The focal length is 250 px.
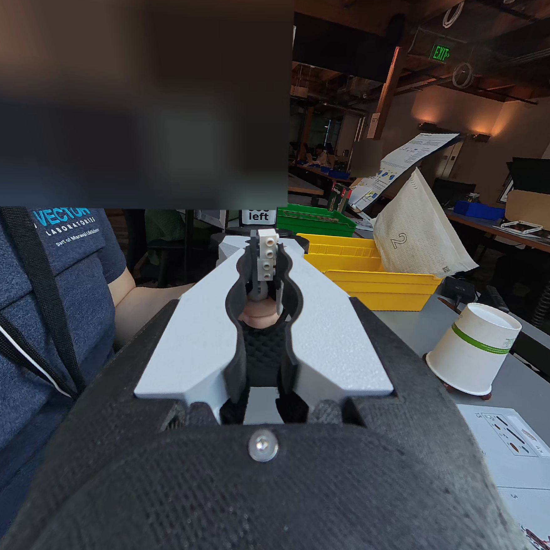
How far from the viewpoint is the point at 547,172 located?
60.08 inches

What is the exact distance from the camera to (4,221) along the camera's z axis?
0.611 feet

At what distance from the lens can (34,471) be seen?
167 mm

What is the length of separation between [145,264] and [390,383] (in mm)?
1338

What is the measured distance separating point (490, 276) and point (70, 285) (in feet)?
13.307

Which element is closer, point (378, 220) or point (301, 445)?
point (301, 445)

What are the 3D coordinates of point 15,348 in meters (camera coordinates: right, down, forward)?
(-0.178, 0.050, 0.168)

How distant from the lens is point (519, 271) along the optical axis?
1.734m

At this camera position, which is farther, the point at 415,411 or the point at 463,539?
the point at 415,411

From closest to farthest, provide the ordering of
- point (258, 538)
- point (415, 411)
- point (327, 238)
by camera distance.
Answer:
point (258, 538) → point (415, 411) → point (327, 238)

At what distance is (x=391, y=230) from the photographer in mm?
644

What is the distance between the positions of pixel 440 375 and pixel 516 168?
2.004 m

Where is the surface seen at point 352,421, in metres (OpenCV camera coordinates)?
(0.019, 0.035, 0.062)

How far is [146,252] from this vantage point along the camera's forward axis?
125.6cm

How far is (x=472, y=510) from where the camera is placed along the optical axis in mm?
47

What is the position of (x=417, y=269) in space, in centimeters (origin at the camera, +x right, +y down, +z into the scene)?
(31.9, -1.6, 57.3)

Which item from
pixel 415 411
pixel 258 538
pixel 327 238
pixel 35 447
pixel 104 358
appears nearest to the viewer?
pixel 258 538

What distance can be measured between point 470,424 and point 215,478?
0.440 meters

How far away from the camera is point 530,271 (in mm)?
1639

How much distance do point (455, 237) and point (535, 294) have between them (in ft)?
5.828

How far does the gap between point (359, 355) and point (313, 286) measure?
34 mm

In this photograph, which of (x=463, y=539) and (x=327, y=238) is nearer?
(x=463, y=539)

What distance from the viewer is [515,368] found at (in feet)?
1.540
